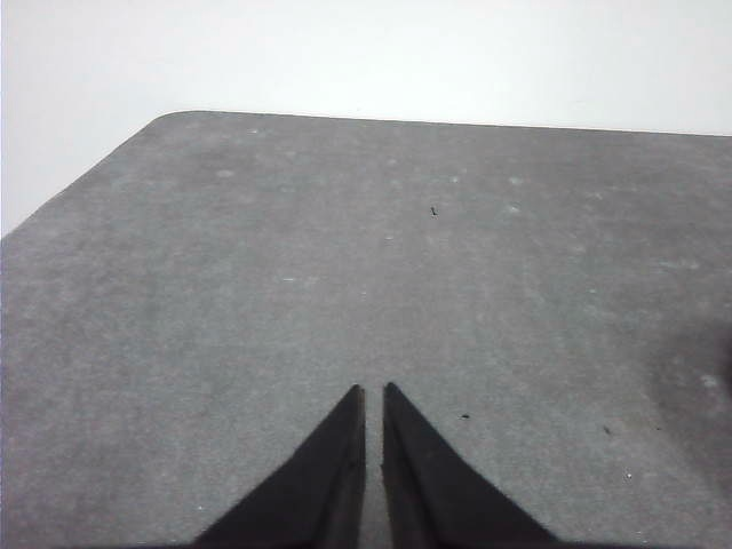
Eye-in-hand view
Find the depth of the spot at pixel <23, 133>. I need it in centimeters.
about 70.6 cm

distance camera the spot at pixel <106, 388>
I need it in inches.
about 11.2 in

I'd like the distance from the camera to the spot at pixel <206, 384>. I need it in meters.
about 0.288 m

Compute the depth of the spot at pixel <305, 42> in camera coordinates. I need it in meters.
about 0.666 m

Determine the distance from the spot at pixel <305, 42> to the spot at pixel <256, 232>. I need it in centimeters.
about 34.8 cm

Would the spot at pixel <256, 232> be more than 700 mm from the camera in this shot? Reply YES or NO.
NO

